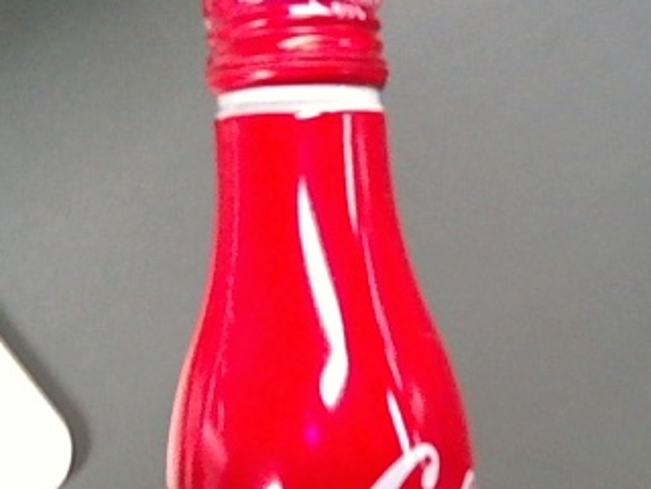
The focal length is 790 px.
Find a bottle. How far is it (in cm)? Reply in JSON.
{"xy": [320, 451], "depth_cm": 10.7}
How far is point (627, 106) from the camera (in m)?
0.49
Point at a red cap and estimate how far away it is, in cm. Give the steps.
Pixel: (289, 21)
Opposite edges: (206, 29), (379, 22)
Apparent span = sqrt((379 - 206)^2 + (29 - 22)^2) = 173 px
Real span ≈ 2.5 cm
Depth = focal length * real span / apparent span = 790 * 2.5 / 173 = 11.4 cm
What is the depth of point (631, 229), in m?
0.50
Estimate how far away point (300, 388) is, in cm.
10.9
